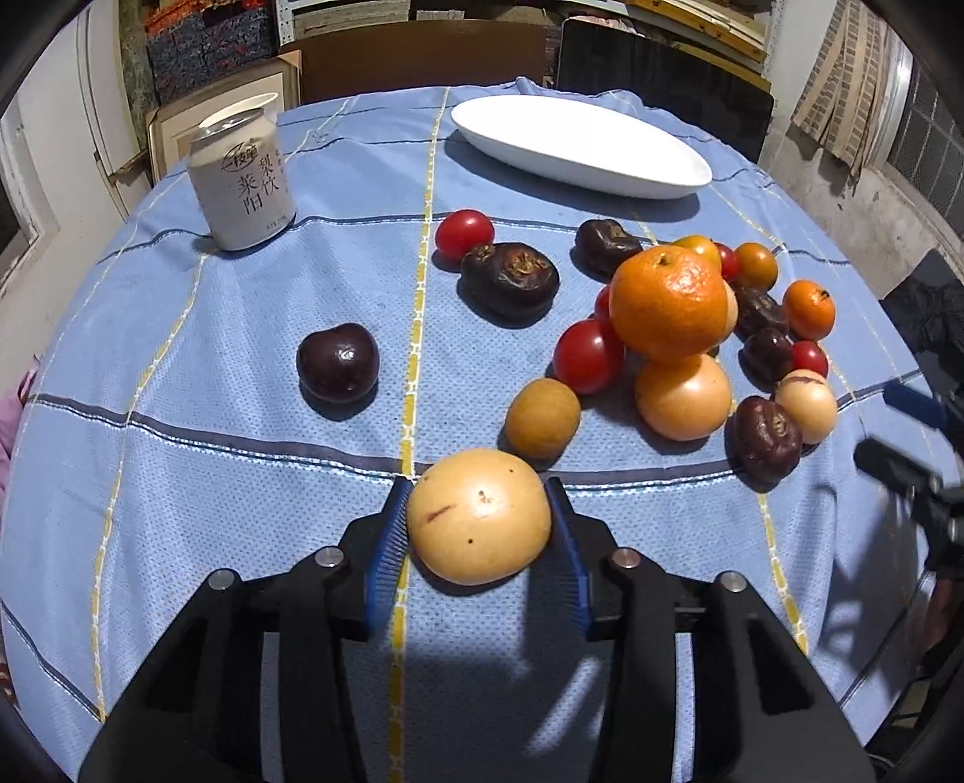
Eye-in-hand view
the pale yellow fruit at (480, 523)_width ... 4.0 centimetres
farther from lens, the white drink can or the pale yellow fruit at (480, 523) ... The white drink can
